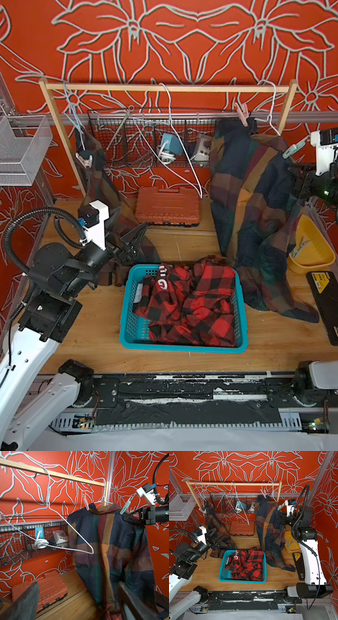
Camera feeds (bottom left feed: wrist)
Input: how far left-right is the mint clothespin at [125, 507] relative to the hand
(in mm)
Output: right by 206 mm
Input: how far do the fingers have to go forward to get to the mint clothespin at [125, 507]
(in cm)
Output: around 35.6 cm
